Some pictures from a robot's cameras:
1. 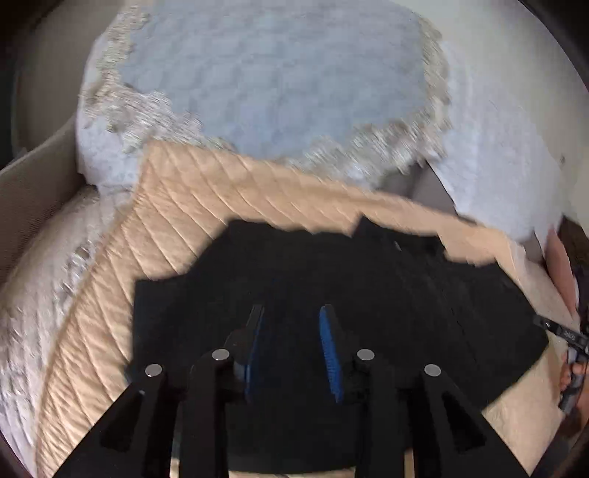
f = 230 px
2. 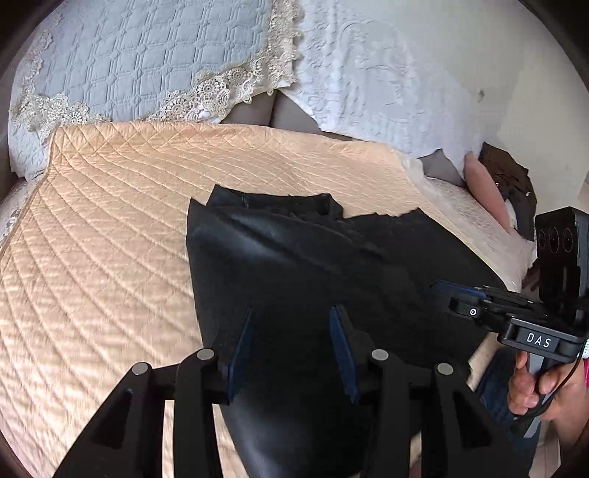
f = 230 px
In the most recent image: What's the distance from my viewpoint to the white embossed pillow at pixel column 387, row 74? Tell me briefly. Roughly 0.488m from the viewpoint.
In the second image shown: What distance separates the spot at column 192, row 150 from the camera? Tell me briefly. 0.380m or so.
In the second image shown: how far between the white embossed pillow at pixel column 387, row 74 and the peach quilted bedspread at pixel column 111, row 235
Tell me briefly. About 0.780m, straight-line.
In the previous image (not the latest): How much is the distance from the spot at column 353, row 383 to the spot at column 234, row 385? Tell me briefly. Estimated: 0.042m.
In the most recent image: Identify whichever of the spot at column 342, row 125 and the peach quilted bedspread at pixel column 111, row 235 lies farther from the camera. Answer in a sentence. My answer is the spot at column 342, row 125.
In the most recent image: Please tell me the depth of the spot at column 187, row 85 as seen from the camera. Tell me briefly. About 0.324m.
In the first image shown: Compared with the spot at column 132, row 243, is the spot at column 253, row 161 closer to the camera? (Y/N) N.
